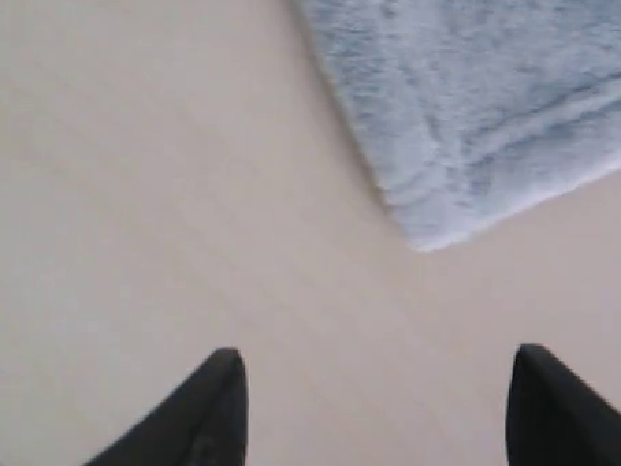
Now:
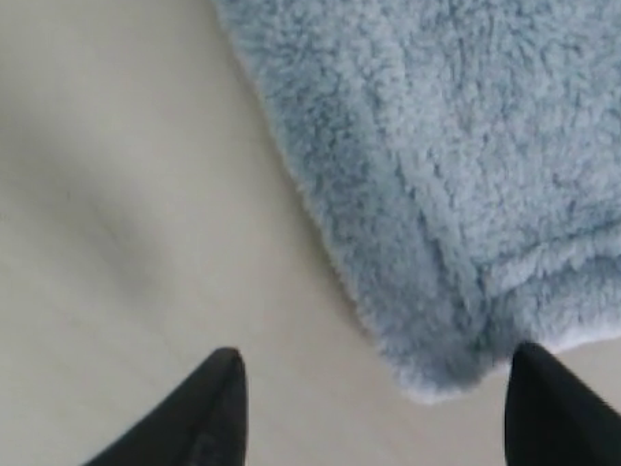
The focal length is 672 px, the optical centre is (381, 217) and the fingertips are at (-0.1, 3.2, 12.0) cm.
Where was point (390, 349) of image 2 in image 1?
[397, 208]
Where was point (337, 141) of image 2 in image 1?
[359, 43]
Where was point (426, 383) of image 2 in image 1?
[425, 235]
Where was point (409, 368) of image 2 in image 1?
[412, 222]
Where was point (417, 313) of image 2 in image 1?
[418, 176]
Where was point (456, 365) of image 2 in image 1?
[447, 219]
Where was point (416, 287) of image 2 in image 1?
[417, 154]
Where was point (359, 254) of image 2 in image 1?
[375, 128]
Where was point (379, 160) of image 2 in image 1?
[390, 56]
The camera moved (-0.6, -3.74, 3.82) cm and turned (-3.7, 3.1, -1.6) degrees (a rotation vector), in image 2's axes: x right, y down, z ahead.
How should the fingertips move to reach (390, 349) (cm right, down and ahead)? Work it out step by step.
Same point in image 1: (397, 208)
Lens distortion: small
With the camera's turn undone = (397, 208) rotated by (3.7, -3.1, 1.6) degrees = (361, 164)
Parallax in y = 164 − 349 = -185 px
Pixels from centre = 164 − 217 = -53 px
Depth = (focal length × move down − pixels from centre × move ahead) / parallax = (672 × (-3.74) − (-53) × 3.82) / (-185) = (-2513.28 − (-202.46)) / (-185) = -2310.82 / (-185) = 12.5 cm
Right of the camera = (x − centre x) × depth / focal length = (390 − 381) × 12.5 / 672 = 0.2 cm
Down from the camera = (y − centre y) × depth / focal length = (349 − 217) × 12.5 / 672 = 2.5 cm
From the fingertips = (right, down, depth) − fingertips = (0.2, 2.5, 12.5) − (-0.1, 3.2, 12.0) = (0.3, -0.7, 0.5) cm
Between the fingers? maybe
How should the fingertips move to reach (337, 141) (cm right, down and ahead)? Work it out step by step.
Same point in image 1: (359, 43)
Lens distortion: small
With the camera's turn undone = (359, 43) rotated by (3.7, -3.1, 1.6) degrees = (327, -6)
Parallax in y = -6 − 141 = -147 px
Pixels from centre = -6 − 217 = -223 px
Depth = (focal length × move down − pixels from centre × move ahead) / parallax = (672 × (-3.74) − (-223) × 3.82) / (-147) = (-2513.28 − (-851.86)) / (-147) = -1661.42 / (-147) = 11.3 cm
Right of the camera = (x − centre x) × depth / focal length = (337 − 381) × 11.3 / 672 = -0.7 cm
Down from the camera = (y − centre y) × depth / focal length = (141 − 217) × 11.3 / 672 = -1.3 cm
From the fingertips = (right, down, depth) − fingertips = (-0.7, -1.3, 11.3) − (-0.1, 3.2, 12.0) = (-0.6, -4.5, -0.7) cm
Between the fingers? no
